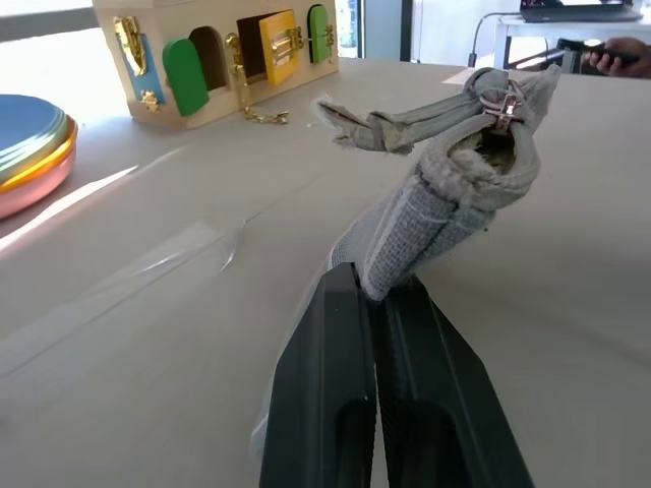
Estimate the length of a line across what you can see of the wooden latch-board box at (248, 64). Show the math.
Actual span ≈ 30.2 cm
Edges: (115, 64), (337, 64)
Span in the image = 337 - 115 = 222 px
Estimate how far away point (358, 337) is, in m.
0.065
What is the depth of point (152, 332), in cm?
19.0
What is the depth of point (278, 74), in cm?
47.6
